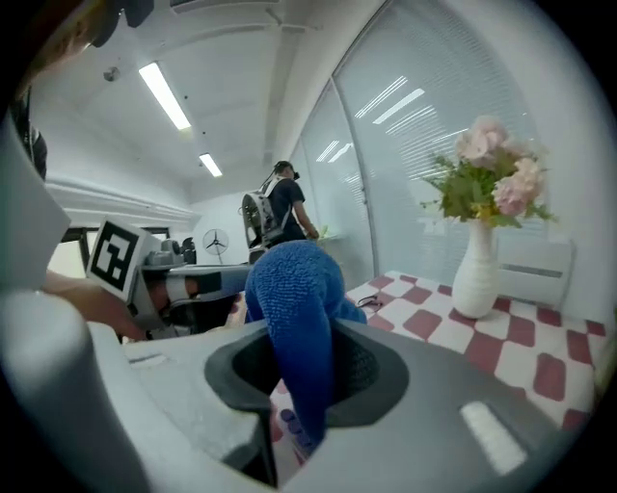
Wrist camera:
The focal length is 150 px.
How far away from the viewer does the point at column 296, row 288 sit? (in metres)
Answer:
About 0.077m
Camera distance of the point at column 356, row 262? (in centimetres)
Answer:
About 141.6cm
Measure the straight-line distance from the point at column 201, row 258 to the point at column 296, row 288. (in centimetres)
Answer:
About 486.6cm
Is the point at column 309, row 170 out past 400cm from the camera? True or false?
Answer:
False
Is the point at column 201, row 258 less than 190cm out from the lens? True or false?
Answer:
False
